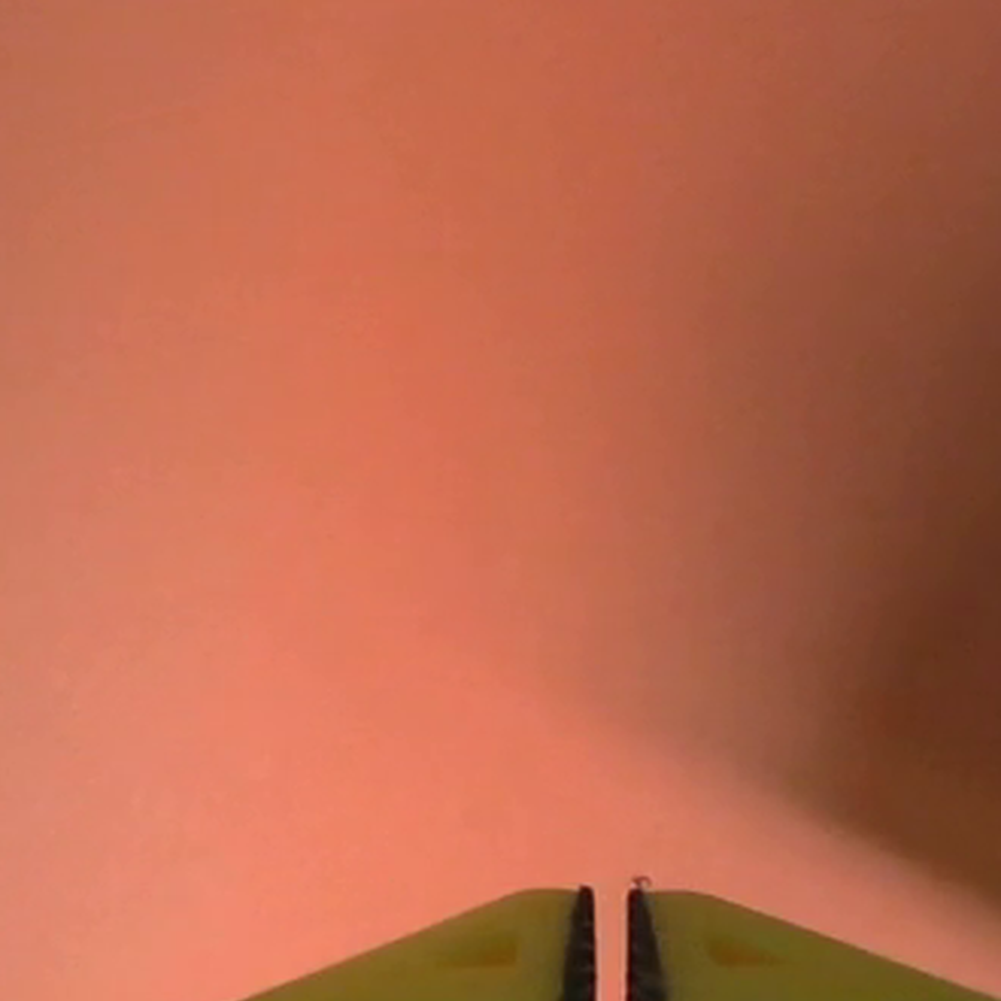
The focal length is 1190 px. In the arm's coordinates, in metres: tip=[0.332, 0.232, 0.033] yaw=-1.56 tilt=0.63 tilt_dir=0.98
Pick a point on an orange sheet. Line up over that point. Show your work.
Orange sheet: at (377, 365)
Going straight down, the gripper lands at: (733, 846)
Gap right in the image ≈ -0.039 m
Gap up in the image ≈ 0.046 m
Image right, in the arm's axes = (cos(yaw), sin(yaw)) = (cos(-1.56), sin(-1.56)) = (0.011, -1.000)
Image up, in the arm's axes = (-sin(yaw), cos(yaw)) = (1.000, 0.011)
Move = gap right × image right + gap up × image up = -0.039 × (0.011, -1.000) + 0.046 × (1.000, 0.011) = (0.046, 0.040) m
Goal = tip + move = (0.332, 0.232) + (0.046, 0.040) = (0.378, 0.272) m
Distance to move = √(0.046² + 0.040²) = 0.061 m
Already lined up (within 0.02 m)? 0.061 ≥ 0.02, so no
